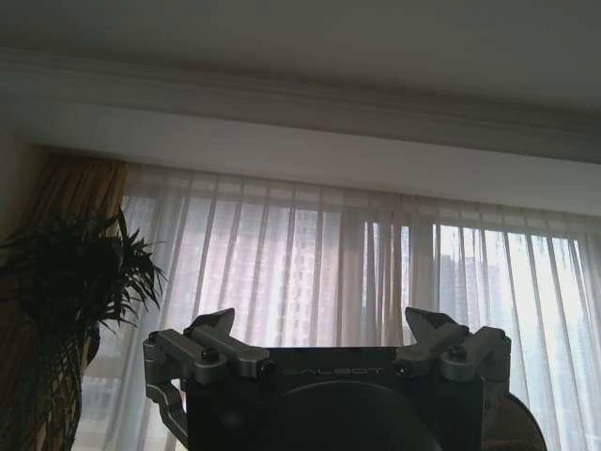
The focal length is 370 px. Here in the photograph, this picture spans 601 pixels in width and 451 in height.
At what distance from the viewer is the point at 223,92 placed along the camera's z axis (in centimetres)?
190.4

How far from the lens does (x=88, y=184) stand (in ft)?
8.164

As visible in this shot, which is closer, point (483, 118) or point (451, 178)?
point (483, 118)

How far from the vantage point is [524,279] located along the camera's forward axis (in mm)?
2691

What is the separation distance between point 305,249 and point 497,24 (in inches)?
65.98

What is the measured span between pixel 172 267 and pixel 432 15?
206.4 centimetres

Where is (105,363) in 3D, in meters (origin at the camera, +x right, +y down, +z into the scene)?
(-1.235, 0.834, 2.303)

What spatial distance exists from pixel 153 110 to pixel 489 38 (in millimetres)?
1592

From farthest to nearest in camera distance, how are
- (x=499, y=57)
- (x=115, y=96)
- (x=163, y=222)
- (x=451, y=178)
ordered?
(x=163, y=222), (x=451, y=178), (x=115, y=96), (x=499, y=57)

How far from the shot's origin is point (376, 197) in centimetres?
279.2

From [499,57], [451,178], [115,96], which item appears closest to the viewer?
[499,57]

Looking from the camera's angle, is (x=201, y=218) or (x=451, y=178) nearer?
(x=451, y=178)

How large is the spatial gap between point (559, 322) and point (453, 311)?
84.7 cm

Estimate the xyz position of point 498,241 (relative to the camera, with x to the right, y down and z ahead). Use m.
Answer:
(1.478, 0.089, 2.785)

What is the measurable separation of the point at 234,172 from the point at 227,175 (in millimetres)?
209

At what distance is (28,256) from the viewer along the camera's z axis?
162.6 cm

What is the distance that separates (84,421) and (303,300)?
1.495 m

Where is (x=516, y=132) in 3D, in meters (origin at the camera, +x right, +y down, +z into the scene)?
(1.143, -0.520, 1.970)

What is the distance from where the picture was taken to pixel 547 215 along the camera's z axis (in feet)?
9.472

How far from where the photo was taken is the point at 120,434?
2180 millimetres

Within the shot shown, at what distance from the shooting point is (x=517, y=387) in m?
2.330

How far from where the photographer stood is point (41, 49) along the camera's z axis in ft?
6.120

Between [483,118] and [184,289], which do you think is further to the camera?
[184,289]
